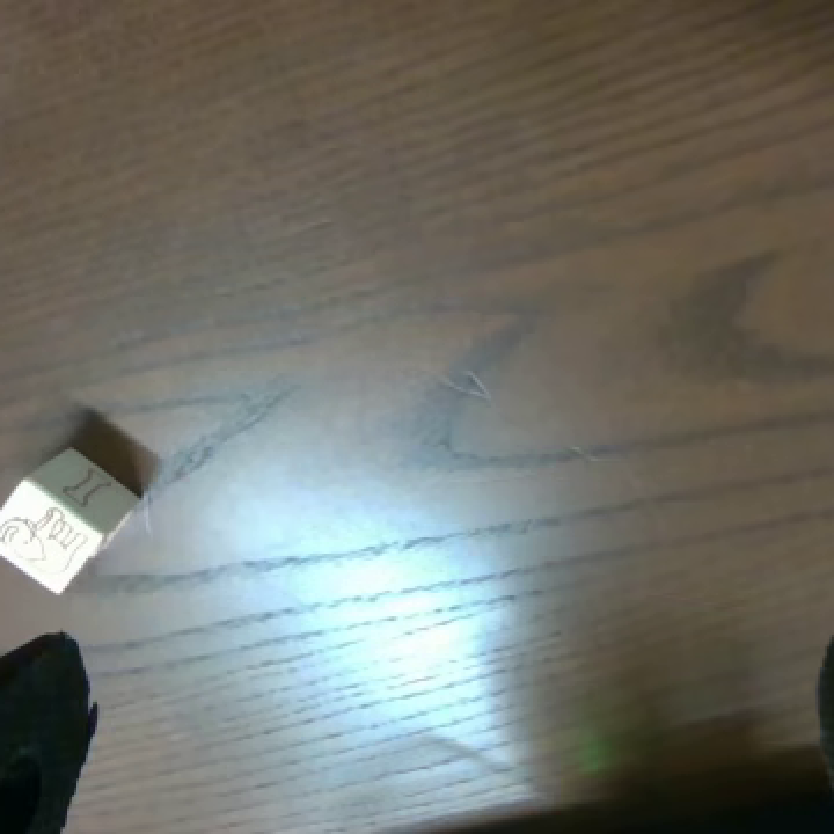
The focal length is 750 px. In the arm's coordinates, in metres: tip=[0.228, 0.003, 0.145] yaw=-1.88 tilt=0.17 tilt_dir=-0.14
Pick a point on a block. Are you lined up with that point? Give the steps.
Block: pixel (66, 510)
Going straight down, the gripper lands at: (459, 397)
Gap right in the picture ~ -0.122 m
Gap up in the picture ~ -0.032 m
Picture right, in the arm's axes = (cos(yaw), sin(yaw)) = (cos(-1.88), sin(-1.88)) = (-0.304, -0.953)
Picture up, in the arm's axes = (-sin(yaw), cos(yaw)) = (0.953, -0.304)
Move = gap right * picture right + gap up * picture up = -0.122 * (-0.304, -0.953) + (-0.032) * (0.953, -0.304) = (0.007, 0.126) m
New position = tip + move = (0.228, 0.003) + (0.007, 0.126) = (0.235, 0.129) m
Length of the move = sqrt(0.007**2 + 0.126**2) = 0.126 m
Lined up (within 0.02 m)? 0.126 >= 0.02, so no
